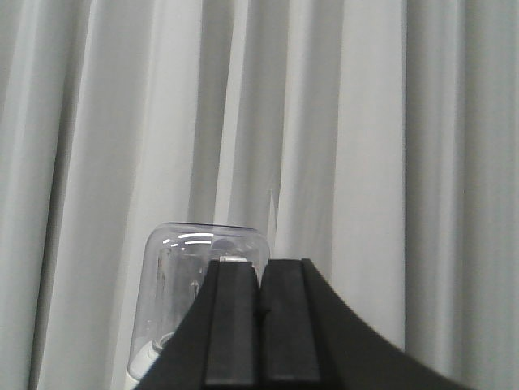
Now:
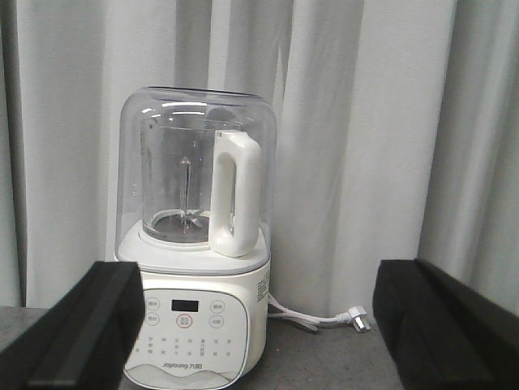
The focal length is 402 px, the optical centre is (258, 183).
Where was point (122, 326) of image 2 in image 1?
on the gripper
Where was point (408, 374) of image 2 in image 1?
on the gripper
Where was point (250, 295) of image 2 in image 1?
out of view
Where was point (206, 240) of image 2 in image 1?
hidden
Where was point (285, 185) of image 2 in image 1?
hidden
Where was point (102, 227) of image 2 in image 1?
[111, 351]
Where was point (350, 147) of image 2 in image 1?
[334, 273]
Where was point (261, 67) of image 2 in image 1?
[257, 206]
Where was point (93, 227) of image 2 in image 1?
[103, 350]
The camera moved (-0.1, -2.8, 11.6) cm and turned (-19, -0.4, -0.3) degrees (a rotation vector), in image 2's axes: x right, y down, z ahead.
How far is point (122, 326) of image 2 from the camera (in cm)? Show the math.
Match in image 1: it moves with the camera, so can't triangulate
Estimated depth ≈ 9.2 cm
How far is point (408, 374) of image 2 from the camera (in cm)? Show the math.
Match in image 1: it moves with the camera, so can't triangulate
Estimated depth ≈ 8.4 cm
